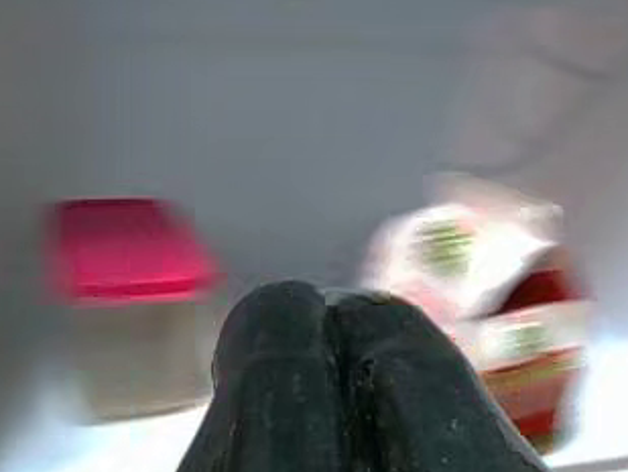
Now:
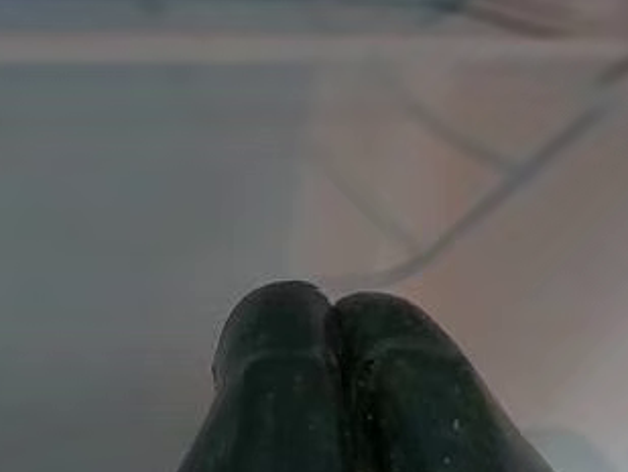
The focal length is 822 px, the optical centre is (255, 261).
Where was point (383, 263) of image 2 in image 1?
[511, 148]
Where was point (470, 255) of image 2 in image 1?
[571, 135]
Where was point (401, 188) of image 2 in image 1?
[525, 96]
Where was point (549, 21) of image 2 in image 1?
out of view
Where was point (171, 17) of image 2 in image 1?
out of view
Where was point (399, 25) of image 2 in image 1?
out of view
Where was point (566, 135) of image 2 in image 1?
out of view
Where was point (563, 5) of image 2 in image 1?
out of view
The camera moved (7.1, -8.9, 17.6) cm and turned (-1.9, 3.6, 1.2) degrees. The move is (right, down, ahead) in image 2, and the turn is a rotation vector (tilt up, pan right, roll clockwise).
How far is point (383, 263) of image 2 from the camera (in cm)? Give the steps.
Same point in image 1: (511, 148)
Lens distortion: small
Without the rotation = (511, 148) rotated by (1.9, -3.6, -1.2) degrees = (454, 118)
Disparity in y = 118 - 263 = -145 px
Pixels from centre = 118 - 261 = -143 px
Depth = (focal length * move down - pixels from centre * move ahead) / disparity = (822 * (-8.9) - (-143) * 17.6) / (-145) = (-7315.8 - (-2516.8)) / (-145) = -4799 / (-145) = 33.1 cm
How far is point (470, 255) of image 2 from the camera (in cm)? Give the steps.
Same point in image 1: (571, 135)
Lens distortion: small
Without the rotation = (571, 135) rotated by (1.9, -3.6, -1.2) degrees = (512, 104)
Disparity in y = 104 - 255 = -151 px
Pixels from centre = 104 - 261 = -157 px
Depth = (focal length * move down - pixels from centre * move ahead) / disparity = (822 * (-8.9) - (-157) * 17.6) / (-151) = (-7315.8 - (-2763.2)) / (-151) = -4552.6 / (-151) = 30.1 cm
